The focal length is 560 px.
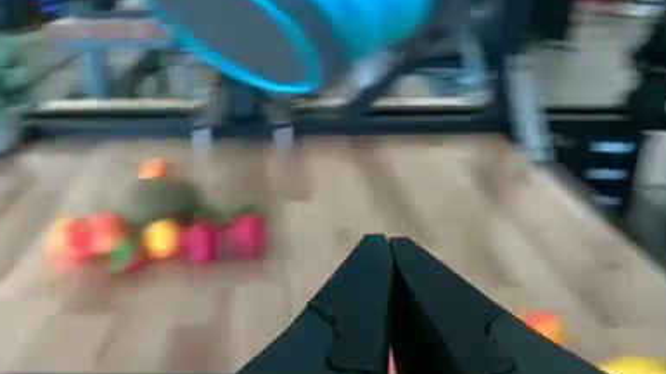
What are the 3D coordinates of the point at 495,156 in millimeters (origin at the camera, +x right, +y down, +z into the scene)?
(213, -40, 730)

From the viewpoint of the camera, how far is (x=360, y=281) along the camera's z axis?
8.4cm

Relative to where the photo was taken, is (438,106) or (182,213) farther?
(438,106)

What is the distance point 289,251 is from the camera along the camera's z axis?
1.646 ft

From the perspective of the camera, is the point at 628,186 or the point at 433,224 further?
the point at 628,186

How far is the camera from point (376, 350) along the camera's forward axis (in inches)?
2.55

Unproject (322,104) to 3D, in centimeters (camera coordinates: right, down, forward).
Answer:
(-1.5, -12.4, 84.3)

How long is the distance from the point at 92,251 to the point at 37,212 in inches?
4.73

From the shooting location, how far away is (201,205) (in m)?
0.518

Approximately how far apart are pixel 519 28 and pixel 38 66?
0.614m

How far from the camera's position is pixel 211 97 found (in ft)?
2.627

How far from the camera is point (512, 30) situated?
752 millimetres

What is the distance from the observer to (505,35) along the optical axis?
75.6 cm

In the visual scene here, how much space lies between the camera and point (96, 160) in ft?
2.241

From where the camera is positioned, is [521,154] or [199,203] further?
[521,154]

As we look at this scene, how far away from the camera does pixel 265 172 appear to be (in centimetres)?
66.4

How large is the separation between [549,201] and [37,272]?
0.505 m

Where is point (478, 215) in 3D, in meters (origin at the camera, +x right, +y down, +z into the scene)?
(0.149, 0.029, 0.576)

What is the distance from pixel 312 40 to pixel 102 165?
483 mm

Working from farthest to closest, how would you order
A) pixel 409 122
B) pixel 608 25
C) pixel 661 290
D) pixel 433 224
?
pixel 608 25, pixel 409 122, pixel 433 224, pixel 661 290

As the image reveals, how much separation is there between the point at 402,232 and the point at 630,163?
49.6 cm

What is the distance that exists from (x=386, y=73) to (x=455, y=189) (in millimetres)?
214

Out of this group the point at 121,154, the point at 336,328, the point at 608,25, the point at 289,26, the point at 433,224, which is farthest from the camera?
the point at 608,25
